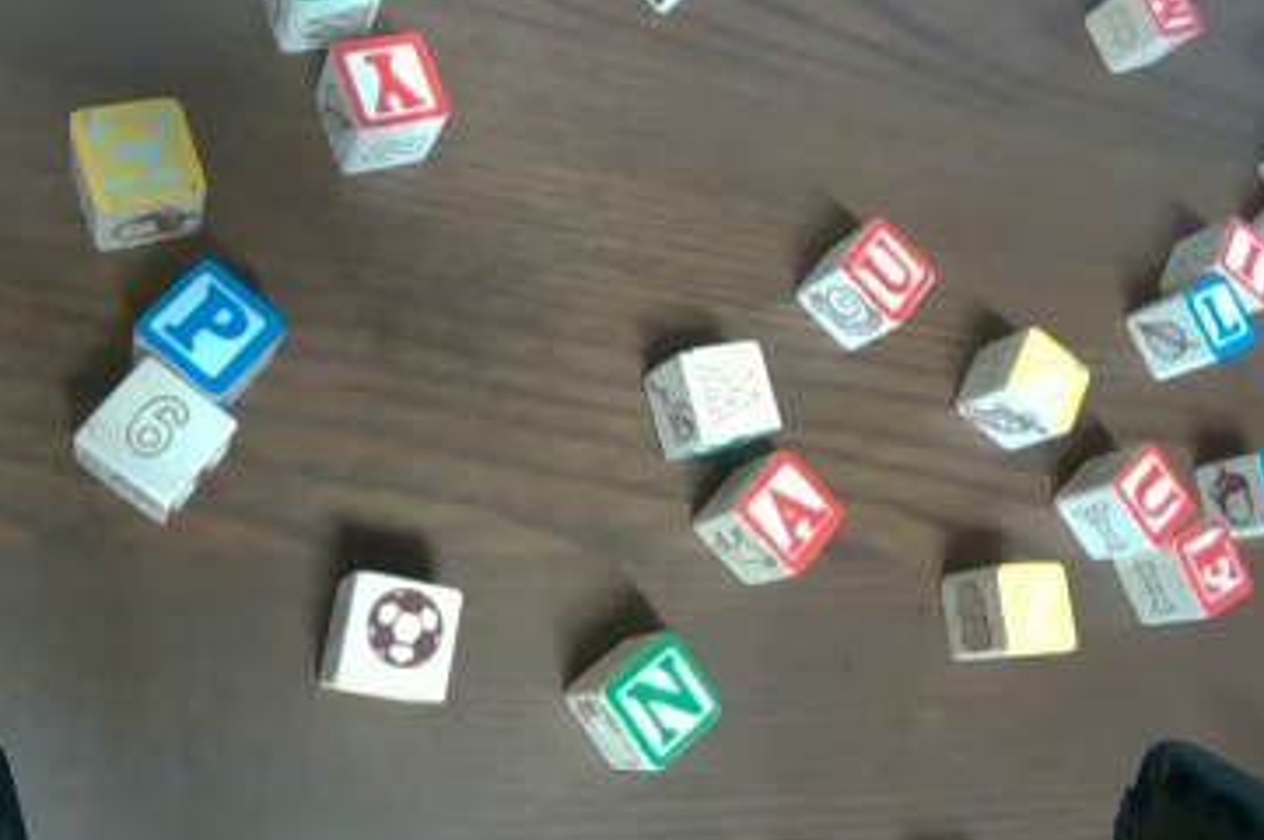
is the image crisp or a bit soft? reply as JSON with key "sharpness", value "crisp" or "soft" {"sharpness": "soft"}
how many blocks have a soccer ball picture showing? One block shows a soccer ball.
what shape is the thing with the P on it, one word cube
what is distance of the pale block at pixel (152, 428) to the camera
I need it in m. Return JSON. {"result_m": 0.295}
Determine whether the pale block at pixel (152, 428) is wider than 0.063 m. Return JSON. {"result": false}
